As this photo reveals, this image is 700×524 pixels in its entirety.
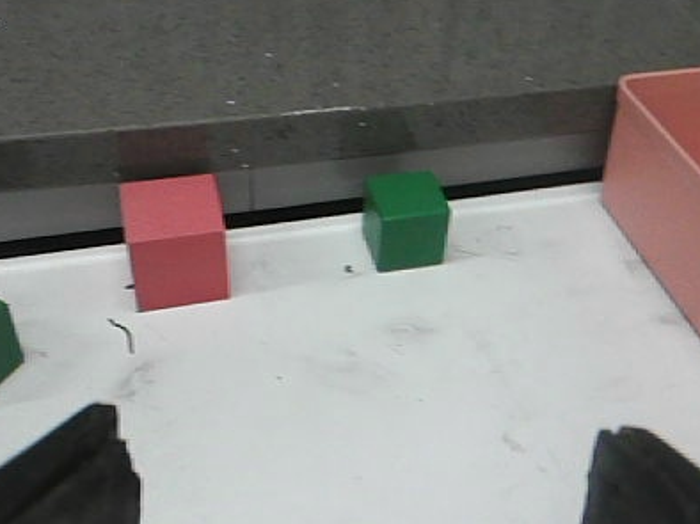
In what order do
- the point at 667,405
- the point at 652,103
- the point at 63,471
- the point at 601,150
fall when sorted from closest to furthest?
the point at 63,471, the point at 667,405, the point at 652,103, the point at 601,150

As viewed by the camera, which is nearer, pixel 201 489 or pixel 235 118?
pixel 201 489

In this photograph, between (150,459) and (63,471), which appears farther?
(150,459)

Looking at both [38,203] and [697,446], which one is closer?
[697,446]

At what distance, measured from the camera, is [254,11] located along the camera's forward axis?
2.220ft

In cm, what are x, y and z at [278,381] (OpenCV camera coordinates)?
(-4.3, 7.2, 52.7)

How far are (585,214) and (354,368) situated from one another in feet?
0.77

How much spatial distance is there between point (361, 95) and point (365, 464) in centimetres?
25.2

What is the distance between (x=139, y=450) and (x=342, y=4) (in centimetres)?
38.5

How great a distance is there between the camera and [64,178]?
0.57m

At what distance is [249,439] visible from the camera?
19.46 inches

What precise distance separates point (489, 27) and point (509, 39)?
0.074ft

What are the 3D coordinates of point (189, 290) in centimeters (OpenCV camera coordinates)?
(-10.3, 1.8, 56.1)

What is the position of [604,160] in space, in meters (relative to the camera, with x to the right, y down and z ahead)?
(0.201, -0.080, 0.682)

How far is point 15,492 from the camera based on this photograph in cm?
8.4

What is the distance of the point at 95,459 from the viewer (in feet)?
0.31

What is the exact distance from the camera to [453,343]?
1.817 ft

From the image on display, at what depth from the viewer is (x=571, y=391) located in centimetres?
52.7

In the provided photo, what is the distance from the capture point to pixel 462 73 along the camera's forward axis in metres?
0.62

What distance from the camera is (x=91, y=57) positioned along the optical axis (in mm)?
614

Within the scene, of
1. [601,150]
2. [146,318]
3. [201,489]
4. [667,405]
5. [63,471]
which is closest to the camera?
[63,471]

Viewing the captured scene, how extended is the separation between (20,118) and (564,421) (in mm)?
382

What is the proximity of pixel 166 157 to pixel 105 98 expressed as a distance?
0.177 ft
